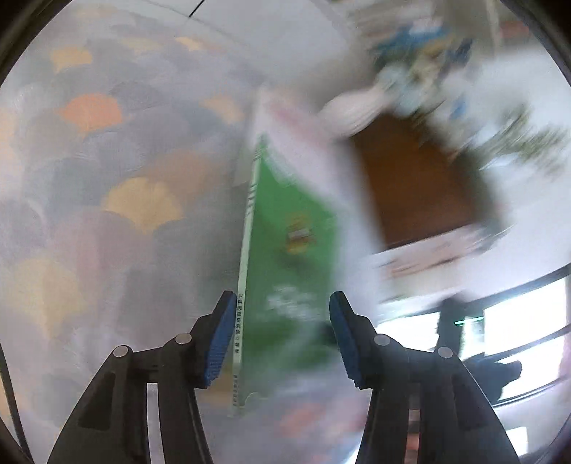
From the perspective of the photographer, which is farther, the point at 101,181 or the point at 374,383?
the point at 101,181

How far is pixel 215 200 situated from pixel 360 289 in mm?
259

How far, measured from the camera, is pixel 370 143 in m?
0.52

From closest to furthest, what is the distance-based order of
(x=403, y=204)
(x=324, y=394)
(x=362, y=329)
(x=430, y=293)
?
1. (x=362, y=329)
2. (x=324, y=394)
3. (x=403, y=204)
4. (x=430, y=293)

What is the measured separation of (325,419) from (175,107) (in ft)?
1.18

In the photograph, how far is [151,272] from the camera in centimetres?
11.9

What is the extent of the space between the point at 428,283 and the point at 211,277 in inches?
64.54

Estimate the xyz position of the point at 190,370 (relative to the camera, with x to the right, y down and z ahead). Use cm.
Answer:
(-3.2, 4.7, 6.1)

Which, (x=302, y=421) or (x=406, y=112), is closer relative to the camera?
(x=302, y=421)

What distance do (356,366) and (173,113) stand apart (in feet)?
0.72

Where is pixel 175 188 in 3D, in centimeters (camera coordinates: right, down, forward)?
(-8.1, -3.2, 14.8)

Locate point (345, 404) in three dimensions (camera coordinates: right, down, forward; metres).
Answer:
(0.078, 0.220, 0.218)

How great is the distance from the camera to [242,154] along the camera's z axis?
0.21 metres

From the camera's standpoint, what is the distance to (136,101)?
0.13 m

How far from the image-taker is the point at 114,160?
4.51 inches

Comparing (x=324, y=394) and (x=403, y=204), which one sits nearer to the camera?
(x=324, y=394)

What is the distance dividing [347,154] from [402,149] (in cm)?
14.0

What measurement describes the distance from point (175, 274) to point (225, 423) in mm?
117

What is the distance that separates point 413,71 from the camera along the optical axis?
0.31 m

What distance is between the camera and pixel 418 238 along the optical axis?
41.9 cm

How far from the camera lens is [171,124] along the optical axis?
0.16 meters

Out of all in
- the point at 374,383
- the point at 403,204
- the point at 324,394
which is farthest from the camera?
the point at 403,204

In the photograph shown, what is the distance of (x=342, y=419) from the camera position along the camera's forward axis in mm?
206
